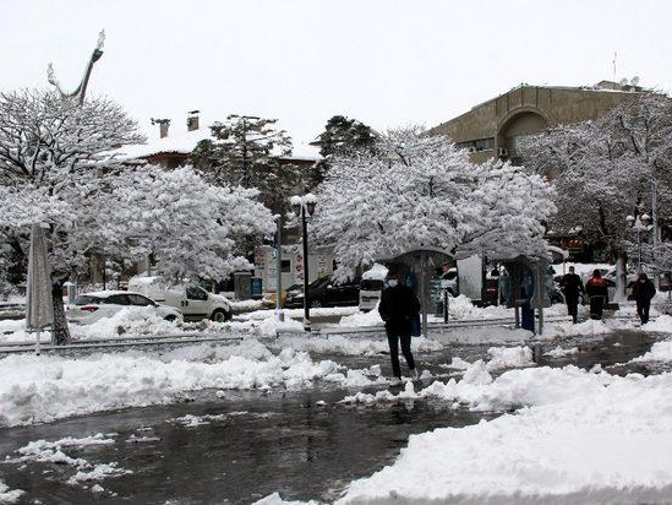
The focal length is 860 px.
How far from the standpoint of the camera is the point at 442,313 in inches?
1116

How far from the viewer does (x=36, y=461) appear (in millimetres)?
8997

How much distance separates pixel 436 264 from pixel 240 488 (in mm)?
14907

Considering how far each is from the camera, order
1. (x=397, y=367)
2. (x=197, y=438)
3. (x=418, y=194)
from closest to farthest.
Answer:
1. (x=197, y=438)
2. (x=397, y=367)
3. (x=418, y=194)

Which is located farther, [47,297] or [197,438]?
[47,297]

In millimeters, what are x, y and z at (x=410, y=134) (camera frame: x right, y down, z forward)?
(3581, -5665, 41415)

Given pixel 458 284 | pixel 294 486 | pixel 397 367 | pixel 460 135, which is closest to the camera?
pixel 294 486

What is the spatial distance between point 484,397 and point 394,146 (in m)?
27.5

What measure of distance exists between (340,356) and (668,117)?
3163 centimetres

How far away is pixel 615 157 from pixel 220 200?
26.1 meters

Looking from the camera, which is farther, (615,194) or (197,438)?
(615,194)

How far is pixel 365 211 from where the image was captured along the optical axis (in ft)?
105

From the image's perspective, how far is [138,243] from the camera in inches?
850

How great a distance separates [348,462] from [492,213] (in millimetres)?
24047

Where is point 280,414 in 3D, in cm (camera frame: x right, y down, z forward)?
(-75, 220, 1172)

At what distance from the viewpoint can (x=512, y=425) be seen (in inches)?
348

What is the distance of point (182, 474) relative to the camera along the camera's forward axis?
8244 mm

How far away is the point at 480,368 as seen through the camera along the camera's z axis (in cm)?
1318

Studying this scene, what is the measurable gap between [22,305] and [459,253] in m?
26.4

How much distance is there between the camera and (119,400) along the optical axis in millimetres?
12716

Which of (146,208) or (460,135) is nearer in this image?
(146,208)

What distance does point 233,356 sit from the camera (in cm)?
1722

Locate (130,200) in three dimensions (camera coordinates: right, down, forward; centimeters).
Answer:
(-479, -121, 2017)
